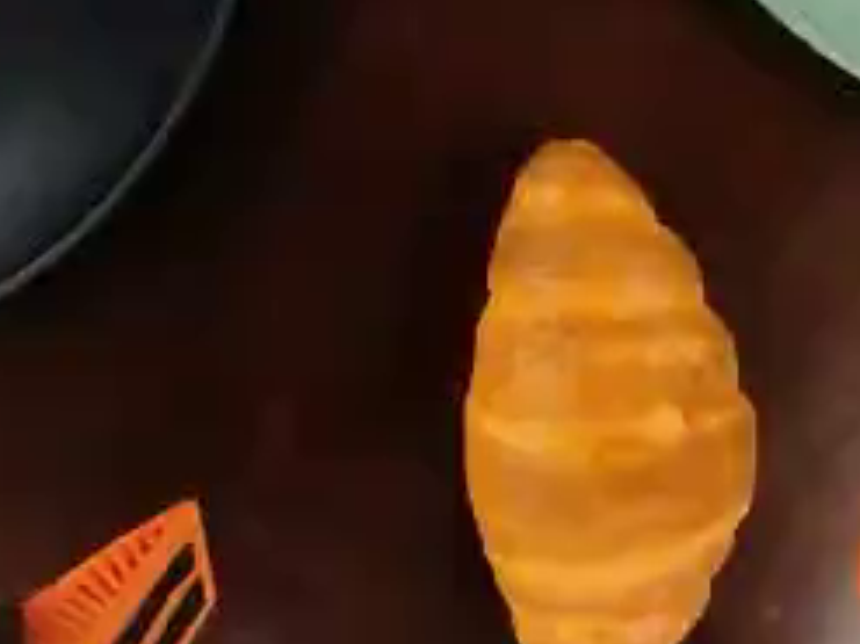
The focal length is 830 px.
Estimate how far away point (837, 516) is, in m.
0.23
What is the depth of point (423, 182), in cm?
20.7
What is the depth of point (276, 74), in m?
0.20
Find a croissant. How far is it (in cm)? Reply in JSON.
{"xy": [607, 415], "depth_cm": 17.5}
